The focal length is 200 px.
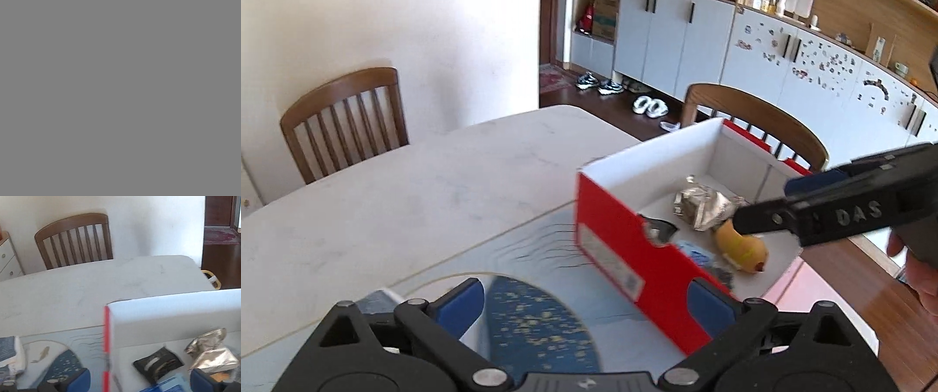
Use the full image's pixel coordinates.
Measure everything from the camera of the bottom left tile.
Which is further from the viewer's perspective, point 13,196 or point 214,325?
point 13,196

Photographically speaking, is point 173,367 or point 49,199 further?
point 49,199

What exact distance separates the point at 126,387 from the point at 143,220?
1102 mm

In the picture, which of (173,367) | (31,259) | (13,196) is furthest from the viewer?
(31,259)

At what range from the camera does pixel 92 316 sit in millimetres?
466

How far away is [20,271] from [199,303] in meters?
1.358

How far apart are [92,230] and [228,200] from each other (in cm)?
242.0

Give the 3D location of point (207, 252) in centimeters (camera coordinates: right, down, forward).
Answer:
(100.6, -52.2, 221.4)

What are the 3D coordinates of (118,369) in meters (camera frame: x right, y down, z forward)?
(-0.004, 0.125, 0.324)

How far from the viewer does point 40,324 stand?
1.561ft

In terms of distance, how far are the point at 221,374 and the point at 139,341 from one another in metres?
0.161

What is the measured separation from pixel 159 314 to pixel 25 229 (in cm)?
122.3

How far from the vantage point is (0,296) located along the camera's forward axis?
626 millimetres

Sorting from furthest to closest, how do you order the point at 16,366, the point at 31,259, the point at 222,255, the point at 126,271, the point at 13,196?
the point at 222,255 > the point at 31,259 > the point at 13,196 > the point at 126,271 > the point at 16,366

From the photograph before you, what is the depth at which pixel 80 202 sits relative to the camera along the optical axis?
3.720 feet

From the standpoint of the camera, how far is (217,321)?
342mm

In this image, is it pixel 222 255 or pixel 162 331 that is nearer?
pixel 162 331

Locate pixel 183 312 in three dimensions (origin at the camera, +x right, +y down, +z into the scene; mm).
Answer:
(105, 30, 330)

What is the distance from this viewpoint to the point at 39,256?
1337 mm

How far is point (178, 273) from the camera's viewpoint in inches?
21.81

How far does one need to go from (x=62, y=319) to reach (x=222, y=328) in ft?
1.174

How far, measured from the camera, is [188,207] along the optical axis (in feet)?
3.761

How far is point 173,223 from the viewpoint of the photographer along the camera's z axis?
121.7cm
